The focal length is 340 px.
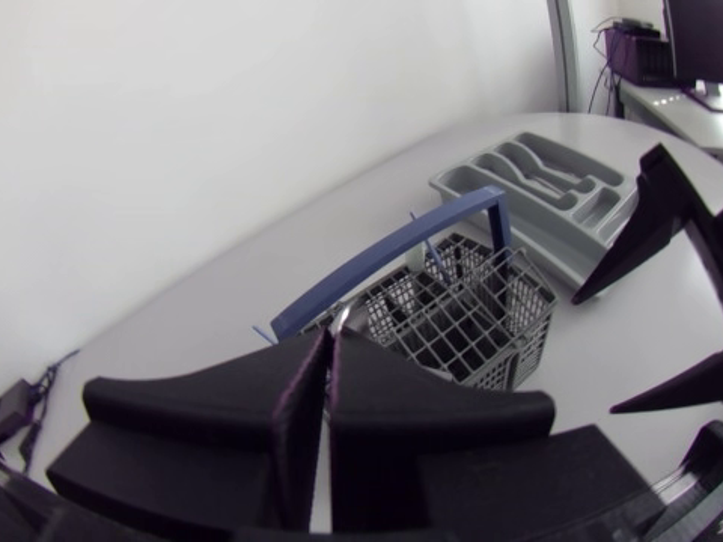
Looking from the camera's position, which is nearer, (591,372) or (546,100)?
(591,372)

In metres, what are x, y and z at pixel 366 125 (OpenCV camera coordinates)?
(0.015, -0.341, 0.753)

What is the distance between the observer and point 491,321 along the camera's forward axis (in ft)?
0.906

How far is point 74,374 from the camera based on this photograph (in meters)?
0.546

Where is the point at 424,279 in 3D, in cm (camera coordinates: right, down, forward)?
(6.3, 0.9, 34.2)

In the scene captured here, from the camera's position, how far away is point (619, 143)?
600 mm

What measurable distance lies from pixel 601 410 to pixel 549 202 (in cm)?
36.5

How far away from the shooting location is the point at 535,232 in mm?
492

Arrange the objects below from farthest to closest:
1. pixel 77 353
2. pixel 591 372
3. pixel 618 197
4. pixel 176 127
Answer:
pixel 77 353 > pixel 176 127 > pixel 618 197 > pixel 591 372

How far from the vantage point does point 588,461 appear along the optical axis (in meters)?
0.034

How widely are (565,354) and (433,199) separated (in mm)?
392

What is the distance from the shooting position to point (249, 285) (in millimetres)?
604

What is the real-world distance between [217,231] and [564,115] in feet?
3.124

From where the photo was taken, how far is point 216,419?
1.54 inches

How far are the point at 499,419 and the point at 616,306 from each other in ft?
1.471

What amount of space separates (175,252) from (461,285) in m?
0.608

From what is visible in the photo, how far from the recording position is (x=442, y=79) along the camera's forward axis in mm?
792

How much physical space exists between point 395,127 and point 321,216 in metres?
0.309

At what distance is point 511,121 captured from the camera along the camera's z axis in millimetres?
806

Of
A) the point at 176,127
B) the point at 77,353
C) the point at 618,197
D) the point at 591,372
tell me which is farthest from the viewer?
the point at 77,353

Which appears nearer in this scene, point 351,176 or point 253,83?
point 253,83

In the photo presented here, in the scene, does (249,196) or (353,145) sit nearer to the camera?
(249,196)

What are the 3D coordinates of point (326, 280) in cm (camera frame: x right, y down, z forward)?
(-2.3, 0.7, 22.4)
